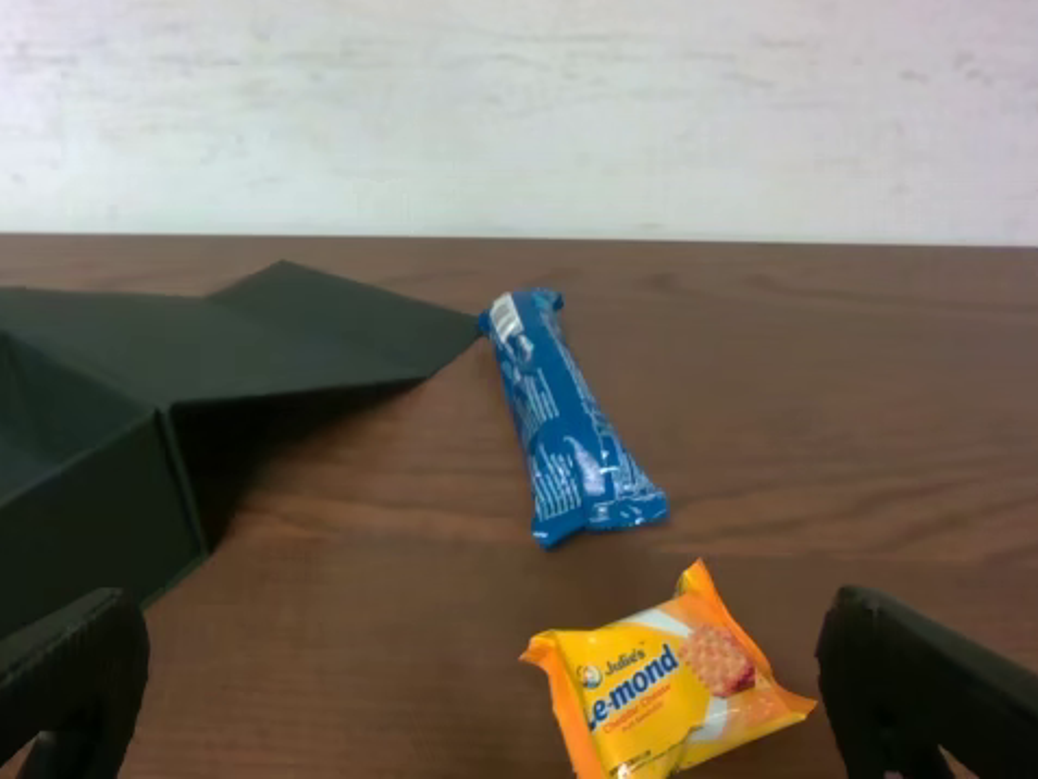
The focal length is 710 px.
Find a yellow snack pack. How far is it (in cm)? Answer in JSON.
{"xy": [669, 695], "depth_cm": 23.1}
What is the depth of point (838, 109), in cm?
53.8
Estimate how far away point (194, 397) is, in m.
0.277
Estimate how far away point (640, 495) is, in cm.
30.0
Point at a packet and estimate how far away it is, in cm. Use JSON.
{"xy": [597, 495], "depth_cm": 29.9}
